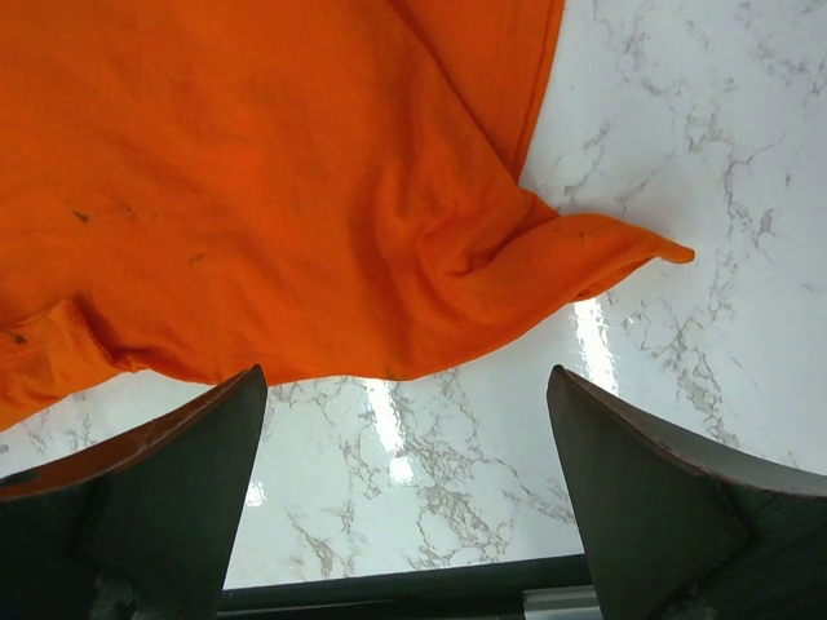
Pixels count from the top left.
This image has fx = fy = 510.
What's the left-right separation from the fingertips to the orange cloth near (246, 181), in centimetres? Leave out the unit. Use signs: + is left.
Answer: 9.5
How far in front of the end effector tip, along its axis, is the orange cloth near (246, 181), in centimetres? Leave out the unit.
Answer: 17.3
